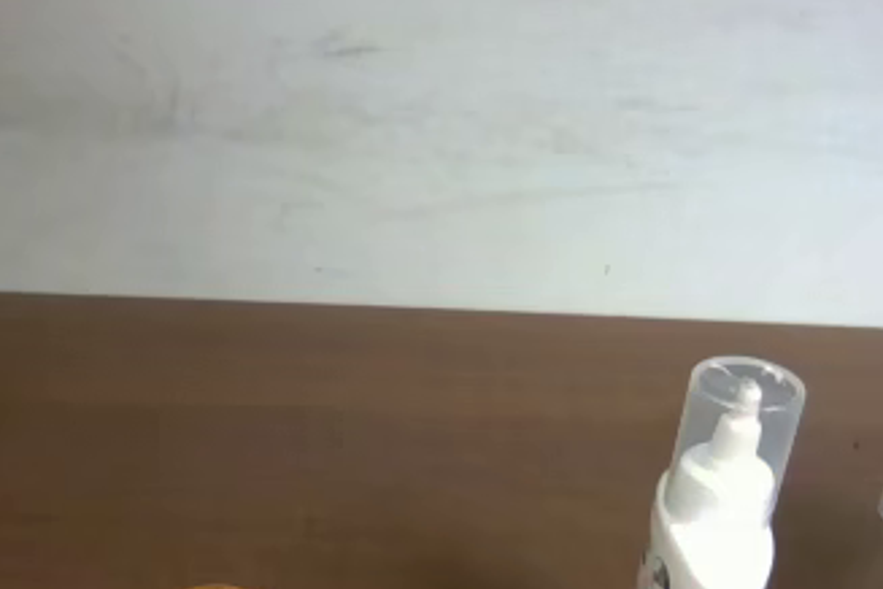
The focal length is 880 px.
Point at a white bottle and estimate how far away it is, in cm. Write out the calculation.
Pixel: (711, 547)
Edges: (643, 560), (762, 587)
Apparent size = √((762 - 643)² + (587 - 560)²) = 122 px
Actual size ≈ 3.3 cm
Distance = focal length × actual size / apparent size = 880 × 3.3 / 122 = 23.8 cm
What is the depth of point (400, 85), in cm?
56.2
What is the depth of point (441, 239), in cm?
61.5
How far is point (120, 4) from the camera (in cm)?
54.6
